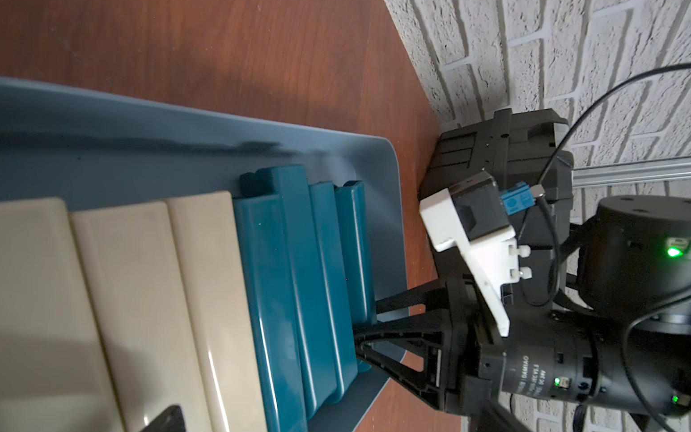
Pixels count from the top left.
Question: Between the cream bars seen at (99, 290) and point (655, 263), how much farther out is the latter? (in cm)
Answer: 8.2cm

Question: How far away does point (600, 397) sit from the point where this was shot? (in cm)
Answer: 17.8cm

Question: Quick one: depth of point (443, 97)? (in cm)
Answer: 57.0cm

Question: So how far away from us is point (119, 112) in this picture? (in cm)
Answer: 9.9cm

Question: Point (242, 213) — depth? (in cm)
Answer: 13.4cm

Question: I want to know how far point (311, 114) is from the camera. (in cm)
Answer: 23.9cm

